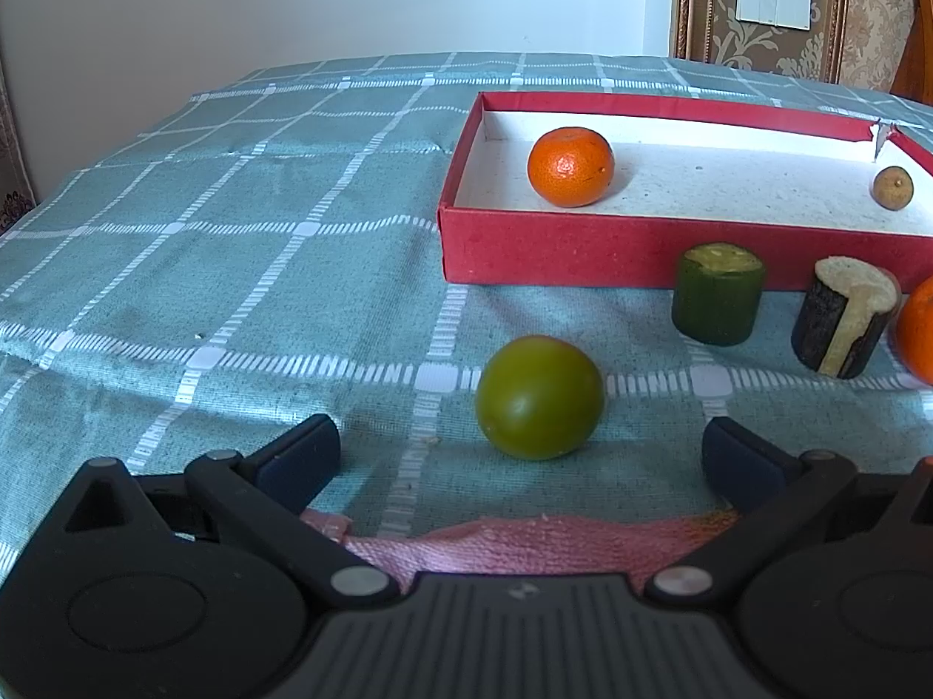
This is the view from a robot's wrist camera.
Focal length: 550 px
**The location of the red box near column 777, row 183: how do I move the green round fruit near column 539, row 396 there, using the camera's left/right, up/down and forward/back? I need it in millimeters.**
right by 158 mm, up by 94 mm, forward by 185 mm

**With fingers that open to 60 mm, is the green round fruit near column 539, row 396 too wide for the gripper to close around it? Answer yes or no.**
no

